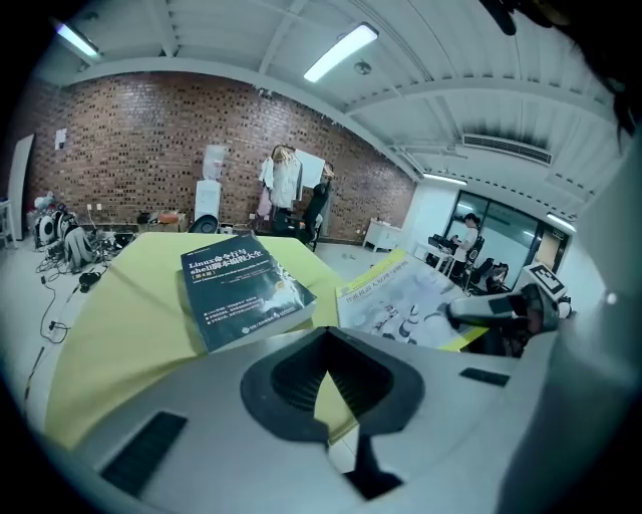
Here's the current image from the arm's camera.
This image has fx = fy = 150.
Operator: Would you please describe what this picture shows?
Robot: A wide-angle view over a gripper shows two books on a cloth-covered table in a large room with a brick wall, hanging clothes, cables on the floor and people in the background.
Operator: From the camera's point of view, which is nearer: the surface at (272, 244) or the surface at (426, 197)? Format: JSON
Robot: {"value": "surface at (272, 244)"}
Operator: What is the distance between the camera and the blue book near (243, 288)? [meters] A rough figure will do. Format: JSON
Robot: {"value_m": 0.2}
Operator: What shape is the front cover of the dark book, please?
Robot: Rectangular
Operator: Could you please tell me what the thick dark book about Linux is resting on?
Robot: It is resting on a table covered with a yellow-green cloth.
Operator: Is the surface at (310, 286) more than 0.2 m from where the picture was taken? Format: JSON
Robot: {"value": true}
